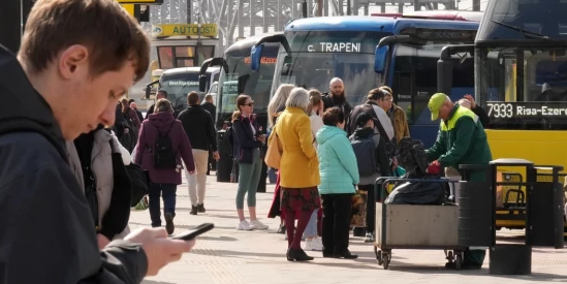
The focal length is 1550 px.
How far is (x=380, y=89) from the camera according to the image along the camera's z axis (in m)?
18.0

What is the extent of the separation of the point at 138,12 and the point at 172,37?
4782 cm

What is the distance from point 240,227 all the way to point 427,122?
9.62 m

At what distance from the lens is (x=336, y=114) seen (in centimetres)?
1561

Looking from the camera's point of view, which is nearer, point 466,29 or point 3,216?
point 3,216

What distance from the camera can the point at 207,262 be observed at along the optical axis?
50.4 ft

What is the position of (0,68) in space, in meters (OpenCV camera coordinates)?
(-0.49, -0.13, 2.69)

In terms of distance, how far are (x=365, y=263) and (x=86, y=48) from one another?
1299 cm

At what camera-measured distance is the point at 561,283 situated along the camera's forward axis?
13.9 metres

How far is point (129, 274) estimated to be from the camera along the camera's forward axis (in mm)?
2803

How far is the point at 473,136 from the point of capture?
53.8 feet

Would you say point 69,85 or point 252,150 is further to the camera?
point 252,150

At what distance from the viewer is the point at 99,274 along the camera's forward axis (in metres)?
2.69

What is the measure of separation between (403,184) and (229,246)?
299 centimetres

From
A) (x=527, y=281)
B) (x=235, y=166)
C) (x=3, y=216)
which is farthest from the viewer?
(x=235, y=166)

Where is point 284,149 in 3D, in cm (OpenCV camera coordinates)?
(1, 7, 1575)

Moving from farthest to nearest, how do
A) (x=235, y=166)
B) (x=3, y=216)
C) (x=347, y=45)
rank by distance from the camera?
1. (x=235, y=166)
2. (x=347, y=45)
3. (x=3, y=216)

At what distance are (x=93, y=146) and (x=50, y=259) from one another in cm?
210

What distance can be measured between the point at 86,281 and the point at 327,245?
1357cm

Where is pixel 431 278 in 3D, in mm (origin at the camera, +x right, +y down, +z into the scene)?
(1373, 1268, 14372)

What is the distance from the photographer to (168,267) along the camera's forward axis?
14.7 m

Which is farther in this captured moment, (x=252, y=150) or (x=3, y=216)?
(x=252, y=150)

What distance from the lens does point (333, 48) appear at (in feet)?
94.3
